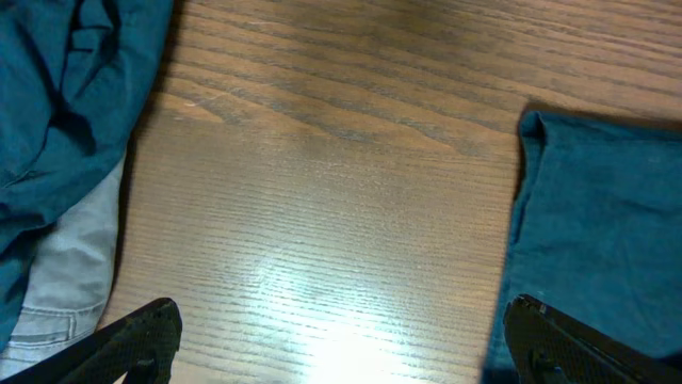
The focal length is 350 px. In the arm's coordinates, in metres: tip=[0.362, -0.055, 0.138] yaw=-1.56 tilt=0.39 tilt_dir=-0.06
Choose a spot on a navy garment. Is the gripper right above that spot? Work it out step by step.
Navy garment: pixel (81, 47)
Where the gripper would land: (336, 226)
Offset right in the picture ≈ -0.148 m
Offset up in the picture ≈ 0.109 m
Picture right, in the arm's axes = (cos(yaw), sin(yaw)) = (cos(-1.56), sin(-1.56)) = (0.011, -1.000)
Picture up, in the arm's axes = (-sin(yaw), cos(yaw)) = (1.000, 0.011)
Move = offset right × picture right + offset up × picture up = -0.148 × (0.011, -1.000) + 0.109 × (1.000, 0.011) = (0.107, 0.149) m
Target = tip + move = (0.362, -0.055) + (0.107, 0.149) = (0.469, 0.094) m
Distance to move = √(0.107² + 0.149²) = 0.183 m
Lined up (within 0.02 m)? 0.183 ≥ 0.02, so no
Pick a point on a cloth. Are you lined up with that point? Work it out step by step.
Cloth: pixel (71, 268)
Where the gripper would land: (336, 226)
Offset right in the picture ≈ -0.165 m
Offset up in the picture ≈ -0.023 m
Picture right, in the arm's axes = (cos(yaw), sin(yaw)) = (cos(-1.56), sin(-1.56)) = (0.011, -1.000)
Picture up, in the arm's axes = (-sin(yaw), cos(yaw)) = (1.000, 0.011)
Move = offset right × picture right + offset up × picture up = -0.165 × (0.011, -1.000) + (-0.023) × (1.000, 0.011) = (-0.025, 0.165) m
Target = tip + move = (0.362, -0.055) + (-0.025, 0.165) = (0.337, 0.110) m
Distance to move = √((-0.025)² + 0.165²) = 0.167 m
Lined up (within 0.02 m)? 0.167 ≥ 0.02, so no
